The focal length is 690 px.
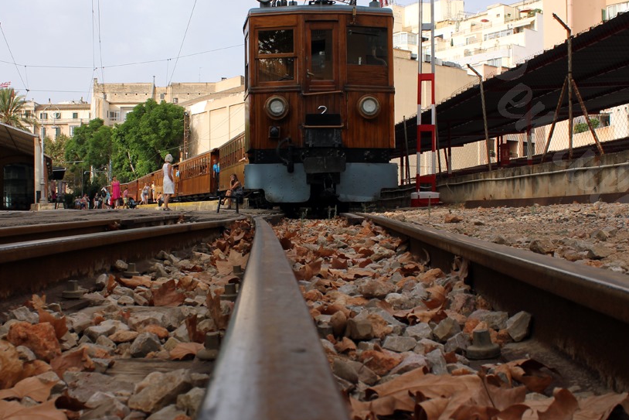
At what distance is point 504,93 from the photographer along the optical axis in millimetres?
16866

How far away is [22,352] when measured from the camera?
7.22ft

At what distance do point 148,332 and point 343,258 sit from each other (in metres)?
2.53

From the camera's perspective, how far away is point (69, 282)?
3.84 metres

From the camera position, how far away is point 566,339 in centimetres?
228

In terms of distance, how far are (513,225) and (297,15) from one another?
6.10m

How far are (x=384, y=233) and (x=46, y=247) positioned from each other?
3.89 m

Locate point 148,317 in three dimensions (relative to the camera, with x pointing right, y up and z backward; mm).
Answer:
(-733, -474, -3012)

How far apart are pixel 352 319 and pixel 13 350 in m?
1.19

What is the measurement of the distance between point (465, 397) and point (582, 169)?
29.5 ft

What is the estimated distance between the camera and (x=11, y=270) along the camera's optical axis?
11.0ft

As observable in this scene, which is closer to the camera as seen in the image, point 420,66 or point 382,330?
point 382,330

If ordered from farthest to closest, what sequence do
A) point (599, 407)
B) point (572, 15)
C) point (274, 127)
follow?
point (572, 15) → point (274, 127) → point (599, 407)

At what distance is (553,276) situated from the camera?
233cm

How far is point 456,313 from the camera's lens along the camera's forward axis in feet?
9.96

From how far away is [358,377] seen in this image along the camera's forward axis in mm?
2006

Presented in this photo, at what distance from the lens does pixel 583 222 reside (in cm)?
643

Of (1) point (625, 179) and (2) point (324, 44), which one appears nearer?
(1) point (625, 179)

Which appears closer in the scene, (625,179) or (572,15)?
(625,179)

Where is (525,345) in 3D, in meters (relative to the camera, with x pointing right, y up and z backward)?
(0.76, -0.49, -2.54)

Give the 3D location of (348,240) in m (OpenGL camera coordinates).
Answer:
(0.33, -0.30, -6.65)

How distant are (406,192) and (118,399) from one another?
12815 millimetres

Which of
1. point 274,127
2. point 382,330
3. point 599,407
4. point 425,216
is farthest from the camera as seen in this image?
point 274,127
